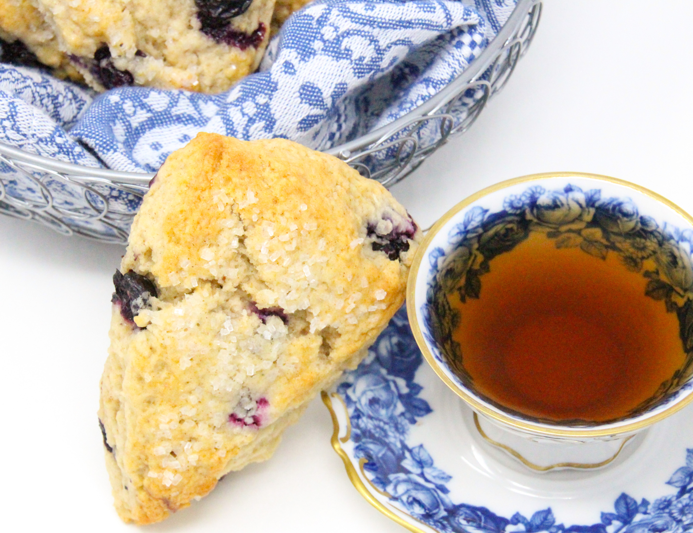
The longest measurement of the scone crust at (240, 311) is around 10 cm.
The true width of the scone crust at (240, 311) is 6 cm.
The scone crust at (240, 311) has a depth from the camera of 29 cm.
